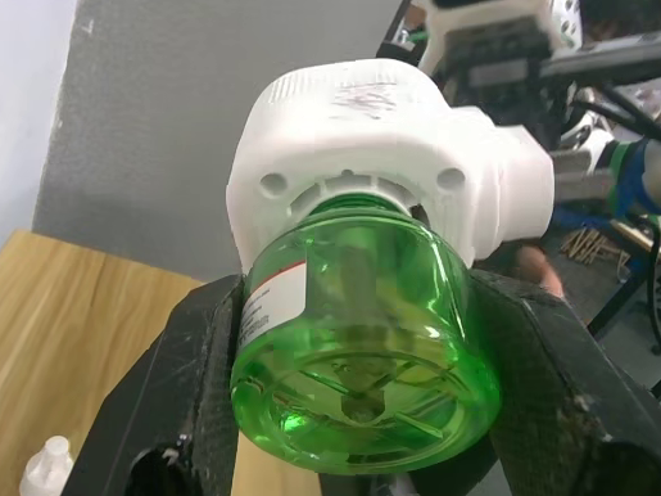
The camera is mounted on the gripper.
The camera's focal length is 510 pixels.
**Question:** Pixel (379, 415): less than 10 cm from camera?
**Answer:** yes

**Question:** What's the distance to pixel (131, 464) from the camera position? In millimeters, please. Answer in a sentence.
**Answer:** The distance from the camera to pixel (131, 464) is 55 mm.

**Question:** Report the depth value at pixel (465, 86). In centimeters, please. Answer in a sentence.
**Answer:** The distance from the camera to pixel (465, 86) is 19.9 cm.

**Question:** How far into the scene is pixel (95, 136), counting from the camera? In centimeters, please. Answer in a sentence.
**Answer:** The camera is separated from pixel (95, 136) by 67.3 cm.

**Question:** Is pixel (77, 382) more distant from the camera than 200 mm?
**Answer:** yes

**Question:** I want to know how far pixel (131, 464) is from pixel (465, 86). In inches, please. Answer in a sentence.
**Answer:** Pixel (465, 86) lies at a distance from pixel (131, 464) of about 7.2 in.

